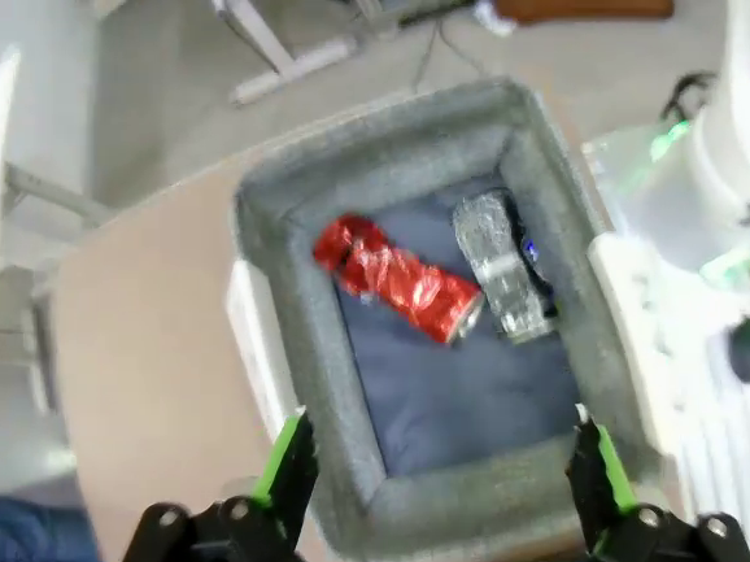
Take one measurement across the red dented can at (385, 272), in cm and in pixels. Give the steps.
Real size ≈ 13.1 cm
Edge pixels: (322, 234), (473, 325)
Apparent size = √((473 - 322)² + (325 - 234)²) = 176 px
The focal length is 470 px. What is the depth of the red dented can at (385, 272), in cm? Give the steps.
Distance = focal length × real size / apparent size = 470 × 13.1 / 176 = 35.0 cm
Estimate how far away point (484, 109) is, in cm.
30.9
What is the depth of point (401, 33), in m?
1.369
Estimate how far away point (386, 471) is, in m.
0.357
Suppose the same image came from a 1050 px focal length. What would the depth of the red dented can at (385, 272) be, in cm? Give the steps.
Distance = focal length × real size / apparent size = 1050 × 13.1 / 176 = 78.2 cm
